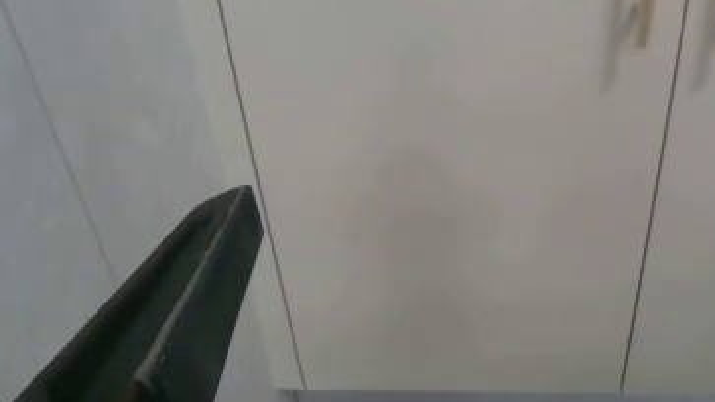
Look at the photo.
[request] I want to know how far point (148, 162) is from the camera.
[reply] approximately 525 mm
[request] In this picture, how far from the camera is point (702, 300)?
[reply] approximately 630 mm
[request] Which object has the greater depth, point (536, 158) or point (304, 335)?
[reply] point (304, 335)
[request] Tell me which of point (442, 267) and point (564, 397) is more distant from the lens.
[reply] point (564, 397)
[request] Determine whether point (497, 79) is located at a distance greater than 230 mm from the camera. Reply YES or NO.
[reply] YES
